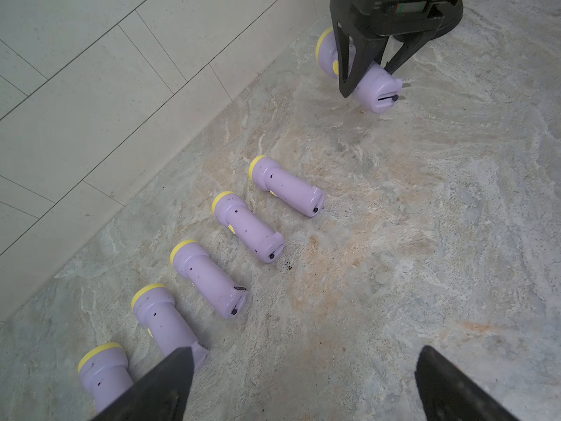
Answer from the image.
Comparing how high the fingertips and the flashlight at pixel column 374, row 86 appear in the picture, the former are lower.
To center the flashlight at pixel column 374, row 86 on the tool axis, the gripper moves 7.5 centimeters to the right and 9.4 centimeters up.
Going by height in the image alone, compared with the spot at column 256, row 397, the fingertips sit higher.
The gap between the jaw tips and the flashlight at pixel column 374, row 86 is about 25.7 centimeters.
